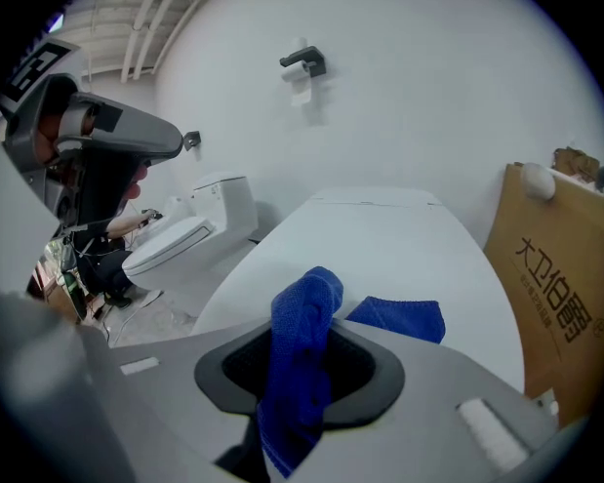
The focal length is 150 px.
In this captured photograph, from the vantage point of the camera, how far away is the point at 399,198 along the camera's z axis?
36.9 cm

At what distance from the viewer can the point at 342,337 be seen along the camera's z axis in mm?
73

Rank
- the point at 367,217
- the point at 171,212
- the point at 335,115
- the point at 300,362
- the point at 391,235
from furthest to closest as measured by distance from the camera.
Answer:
the point at 171,212, the point at 335,115, the point at 367,217, the point at 391,235, the point at 300,362

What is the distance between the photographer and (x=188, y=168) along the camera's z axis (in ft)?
4.28

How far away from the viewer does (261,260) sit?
8.93 inches

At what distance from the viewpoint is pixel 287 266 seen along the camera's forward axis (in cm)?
20.5

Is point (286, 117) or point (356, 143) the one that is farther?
point (286, 117)

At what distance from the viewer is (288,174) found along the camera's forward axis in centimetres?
77.5

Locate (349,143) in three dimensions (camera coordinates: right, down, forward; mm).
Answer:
(207, -423, 553)

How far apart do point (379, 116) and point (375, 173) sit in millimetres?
235

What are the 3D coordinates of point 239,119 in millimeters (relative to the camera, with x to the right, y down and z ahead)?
(-398, -780, 739)

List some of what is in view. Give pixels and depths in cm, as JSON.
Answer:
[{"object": "cloth", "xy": [302, 362], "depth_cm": 7.5}]

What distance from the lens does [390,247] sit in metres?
0.20

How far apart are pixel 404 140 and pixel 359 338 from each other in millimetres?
686

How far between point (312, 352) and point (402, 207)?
1.234 ft

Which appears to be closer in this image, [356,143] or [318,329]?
[318,329]

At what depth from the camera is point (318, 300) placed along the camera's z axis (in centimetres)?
9.0

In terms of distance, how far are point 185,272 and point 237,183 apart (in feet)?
1.64
